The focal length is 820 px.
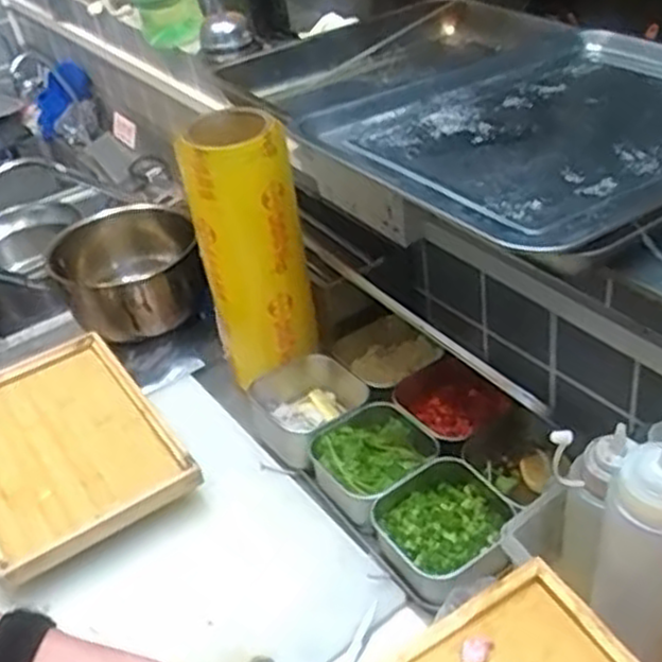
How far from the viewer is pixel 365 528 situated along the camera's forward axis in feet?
2.50

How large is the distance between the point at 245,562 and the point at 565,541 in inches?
11.90

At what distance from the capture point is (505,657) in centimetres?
54.6

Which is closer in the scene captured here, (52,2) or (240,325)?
(240,325)

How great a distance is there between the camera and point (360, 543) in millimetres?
759

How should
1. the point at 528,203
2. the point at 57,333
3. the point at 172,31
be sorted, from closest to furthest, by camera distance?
the point at 528,203, the point at 57,333, the point at 172,31

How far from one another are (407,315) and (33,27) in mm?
1513

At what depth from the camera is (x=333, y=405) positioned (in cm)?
91.7

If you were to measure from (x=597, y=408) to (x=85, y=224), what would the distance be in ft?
2.18

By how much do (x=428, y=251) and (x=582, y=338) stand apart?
0.22m

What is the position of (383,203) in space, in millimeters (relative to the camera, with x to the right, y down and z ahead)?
(57, -137, 875)

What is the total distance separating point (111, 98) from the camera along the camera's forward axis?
62.43 inches

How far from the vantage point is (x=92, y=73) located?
162.6 centimetres

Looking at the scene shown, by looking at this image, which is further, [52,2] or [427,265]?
[52,2]

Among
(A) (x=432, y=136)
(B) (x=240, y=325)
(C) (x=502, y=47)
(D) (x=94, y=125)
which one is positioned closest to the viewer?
(A) (x=432, y=136)

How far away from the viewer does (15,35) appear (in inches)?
74.88

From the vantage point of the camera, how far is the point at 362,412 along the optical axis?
2.748 ft

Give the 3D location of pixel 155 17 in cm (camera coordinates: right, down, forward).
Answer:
(-25.5, -45.9, 121.2)

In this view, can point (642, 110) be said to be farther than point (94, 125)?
No

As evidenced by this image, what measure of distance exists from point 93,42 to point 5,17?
1.322 feet

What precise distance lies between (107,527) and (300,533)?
0.18 metres

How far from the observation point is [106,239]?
3.488ft

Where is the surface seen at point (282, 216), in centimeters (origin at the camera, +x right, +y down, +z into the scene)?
(-4.7, -11.3, 81.4)
